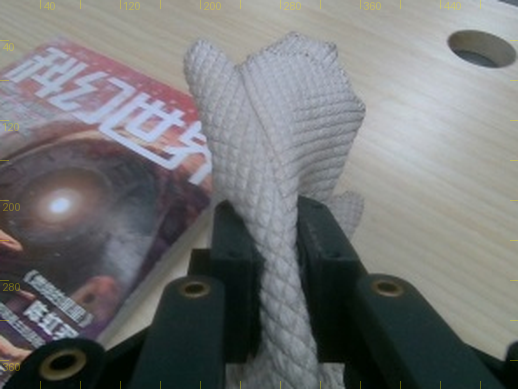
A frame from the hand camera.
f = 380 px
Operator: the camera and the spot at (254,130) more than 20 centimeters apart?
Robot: no
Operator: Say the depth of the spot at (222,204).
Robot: approx. 9.4 centimeters
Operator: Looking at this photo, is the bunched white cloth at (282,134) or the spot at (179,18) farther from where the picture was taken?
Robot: the spot at (179,18)
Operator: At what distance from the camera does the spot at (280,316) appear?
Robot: approx. 7.7 centimeters
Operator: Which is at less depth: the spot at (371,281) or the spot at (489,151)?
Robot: the spot at (371,281)
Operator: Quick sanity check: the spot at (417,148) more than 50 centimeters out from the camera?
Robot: no
